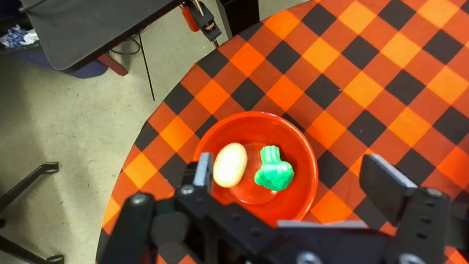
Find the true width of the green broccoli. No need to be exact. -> It measures about 4cm.
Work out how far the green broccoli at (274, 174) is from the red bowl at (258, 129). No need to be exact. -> Around 8cm.
